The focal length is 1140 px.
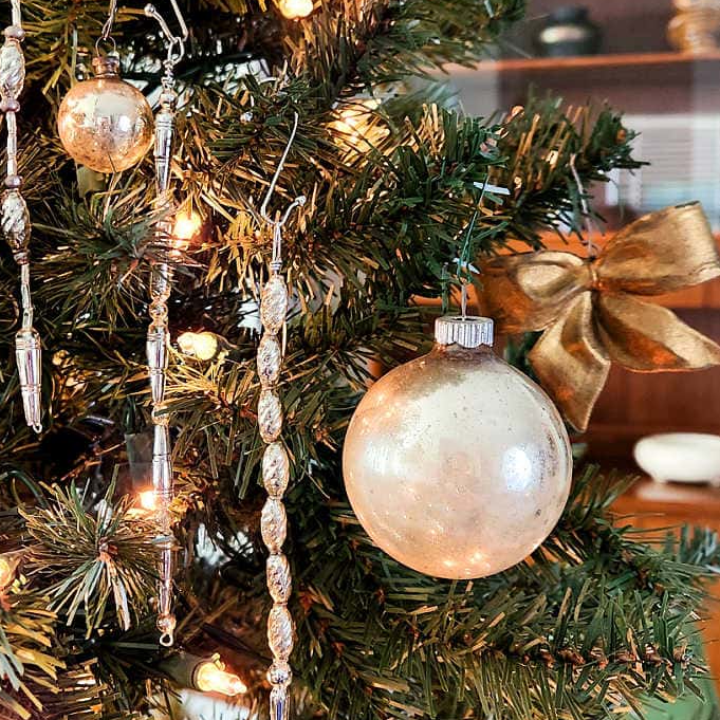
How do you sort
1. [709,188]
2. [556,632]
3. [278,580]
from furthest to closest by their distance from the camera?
[709,188] > [556,632] > [278,580]

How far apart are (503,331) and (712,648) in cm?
135

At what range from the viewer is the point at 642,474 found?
189cm

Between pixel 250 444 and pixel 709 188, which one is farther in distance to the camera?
pixel 709 188

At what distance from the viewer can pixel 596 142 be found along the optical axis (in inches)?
19.8

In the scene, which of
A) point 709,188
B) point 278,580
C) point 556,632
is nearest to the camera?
point 278,580

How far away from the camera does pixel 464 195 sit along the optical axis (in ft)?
1.47

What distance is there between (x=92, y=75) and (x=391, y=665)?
262mm

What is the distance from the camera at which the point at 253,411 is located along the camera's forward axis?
441mm

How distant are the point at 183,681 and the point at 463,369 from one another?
16 centimetres

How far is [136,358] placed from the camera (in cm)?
46

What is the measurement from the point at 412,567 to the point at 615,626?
0.36ft

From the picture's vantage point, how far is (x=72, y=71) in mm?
427

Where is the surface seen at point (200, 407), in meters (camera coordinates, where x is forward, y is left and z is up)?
(0.43, 0.06, -0.02)

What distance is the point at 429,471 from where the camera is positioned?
393mm

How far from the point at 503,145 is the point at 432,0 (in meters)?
0.08

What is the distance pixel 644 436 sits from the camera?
203 cm

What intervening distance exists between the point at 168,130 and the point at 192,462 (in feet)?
0.46

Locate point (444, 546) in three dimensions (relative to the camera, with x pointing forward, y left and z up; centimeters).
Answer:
(40, -3, -6)

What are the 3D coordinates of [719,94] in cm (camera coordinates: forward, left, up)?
(188, -57, 42)

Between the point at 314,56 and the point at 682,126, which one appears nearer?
the point at 314,56

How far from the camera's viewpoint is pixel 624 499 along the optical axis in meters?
1.75
